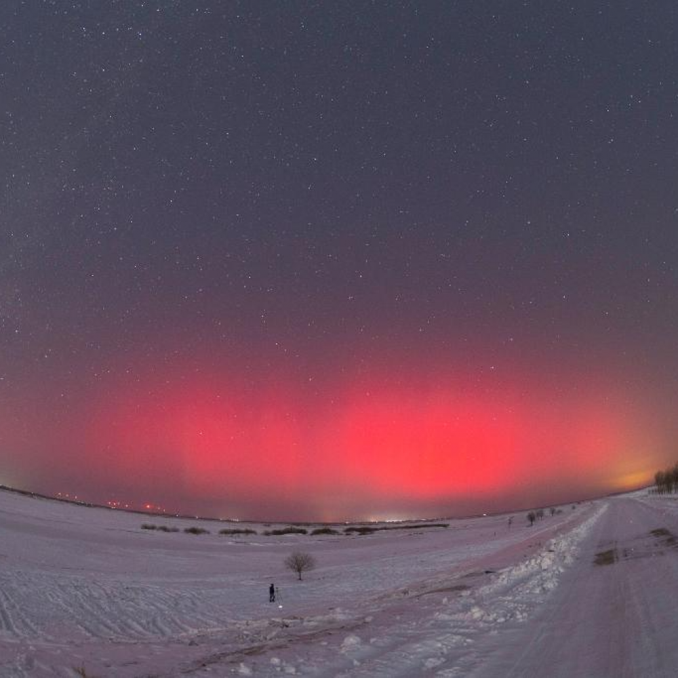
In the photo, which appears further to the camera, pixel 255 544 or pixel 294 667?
pixel 255 544

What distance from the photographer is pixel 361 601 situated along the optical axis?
2005 cm

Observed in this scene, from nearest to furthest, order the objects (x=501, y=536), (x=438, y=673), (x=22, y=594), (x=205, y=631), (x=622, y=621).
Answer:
(x=438, y=673)
(x=622, y=621)
(x=205, y=631)
(x=22, y=594)
(x=501, y=536)

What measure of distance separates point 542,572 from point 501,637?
10.5 m

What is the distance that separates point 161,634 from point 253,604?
21.7ft

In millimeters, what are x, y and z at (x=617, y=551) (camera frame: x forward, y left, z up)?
(23031, -12648, -9636)

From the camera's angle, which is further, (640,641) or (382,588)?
(382,588)

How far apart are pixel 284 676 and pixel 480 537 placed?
5459cm

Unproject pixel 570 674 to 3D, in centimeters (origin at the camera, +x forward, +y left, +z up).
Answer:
(728, -332, -481)

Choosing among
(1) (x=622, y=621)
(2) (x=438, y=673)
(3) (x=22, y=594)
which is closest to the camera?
(2) (x=438, y=673)

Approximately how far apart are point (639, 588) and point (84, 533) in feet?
170

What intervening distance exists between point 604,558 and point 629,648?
15.2 m

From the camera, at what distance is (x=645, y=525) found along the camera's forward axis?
1422 inches

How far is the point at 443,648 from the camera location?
9172 millimetres

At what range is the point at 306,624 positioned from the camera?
15.1m

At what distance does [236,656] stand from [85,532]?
48910 millimetres

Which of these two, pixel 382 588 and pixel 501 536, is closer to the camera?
pixel 382 588

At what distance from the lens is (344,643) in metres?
10.4

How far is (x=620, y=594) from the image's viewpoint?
13.0 m

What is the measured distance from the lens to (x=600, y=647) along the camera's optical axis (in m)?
8.52

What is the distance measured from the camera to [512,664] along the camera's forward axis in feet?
25.7

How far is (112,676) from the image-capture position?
10.1 m

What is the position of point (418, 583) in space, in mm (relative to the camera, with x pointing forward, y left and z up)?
(23734, -3722, -11419)
